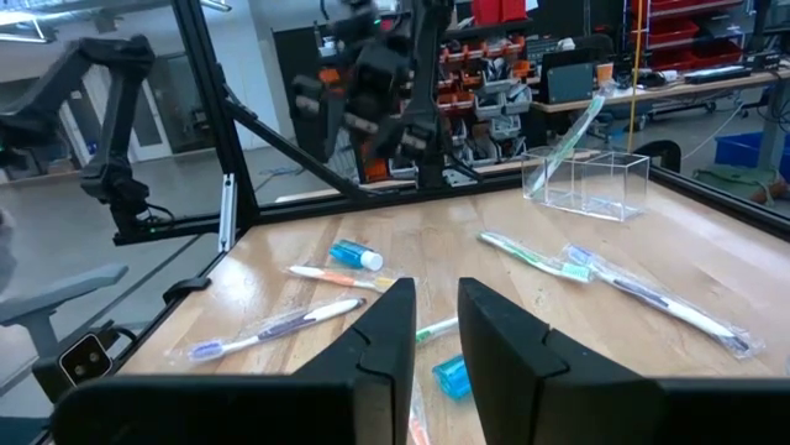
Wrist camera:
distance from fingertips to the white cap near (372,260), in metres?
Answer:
0.411 metres.
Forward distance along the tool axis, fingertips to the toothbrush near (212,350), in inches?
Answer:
9.1 inches.
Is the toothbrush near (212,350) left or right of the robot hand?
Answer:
Left.
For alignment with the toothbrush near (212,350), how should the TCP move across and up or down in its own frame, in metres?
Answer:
Left 0.196 metres, down 0.201 metres.
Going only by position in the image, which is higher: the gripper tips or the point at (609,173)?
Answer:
The point at (609,173).
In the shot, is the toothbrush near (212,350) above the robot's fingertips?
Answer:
No.
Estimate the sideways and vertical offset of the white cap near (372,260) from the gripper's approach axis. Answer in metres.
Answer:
Left 0.045 metres, down 0.169 metres.
